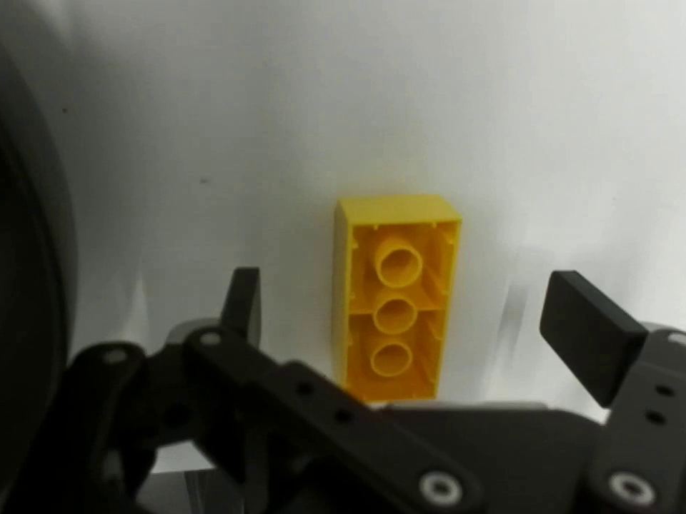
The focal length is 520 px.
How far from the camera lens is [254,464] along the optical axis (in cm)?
9.7

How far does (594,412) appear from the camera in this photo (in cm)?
21.3

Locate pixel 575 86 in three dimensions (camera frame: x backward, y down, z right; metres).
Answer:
(-0.161, -0.050, 0.068)

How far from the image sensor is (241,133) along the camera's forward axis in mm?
152

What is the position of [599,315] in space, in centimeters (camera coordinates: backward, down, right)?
(-13.7, 1.5, 6.4)

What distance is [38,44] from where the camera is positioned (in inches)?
5.30

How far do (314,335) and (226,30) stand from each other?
0.330ft

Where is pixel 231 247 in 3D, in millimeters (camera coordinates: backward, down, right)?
(-165, -3, -36)

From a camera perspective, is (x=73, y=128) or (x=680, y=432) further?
(x=73, y=128)

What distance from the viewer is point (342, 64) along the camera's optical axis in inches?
5.85

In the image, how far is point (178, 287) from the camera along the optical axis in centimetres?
16.8

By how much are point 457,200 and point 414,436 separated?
0.342 feet

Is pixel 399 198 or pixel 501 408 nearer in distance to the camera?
pixel 501 408

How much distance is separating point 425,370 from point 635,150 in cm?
9.6

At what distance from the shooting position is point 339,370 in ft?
0.559

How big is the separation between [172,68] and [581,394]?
186 millimetres

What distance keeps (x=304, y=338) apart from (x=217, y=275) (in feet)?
0.125

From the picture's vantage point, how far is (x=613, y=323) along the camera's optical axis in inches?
5.16

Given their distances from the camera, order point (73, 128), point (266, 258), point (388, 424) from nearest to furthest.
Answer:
1. point (388, 424)
2. point (73, 128)
3. point (266, 258)

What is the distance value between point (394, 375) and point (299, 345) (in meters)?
0.038

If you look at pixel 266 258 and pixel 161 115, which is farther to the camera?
pixel 266 258

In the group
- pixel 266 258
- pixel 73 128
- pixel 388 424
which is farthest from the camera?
pixel 266 258

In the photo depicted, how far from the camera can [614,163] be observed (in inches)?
6.80
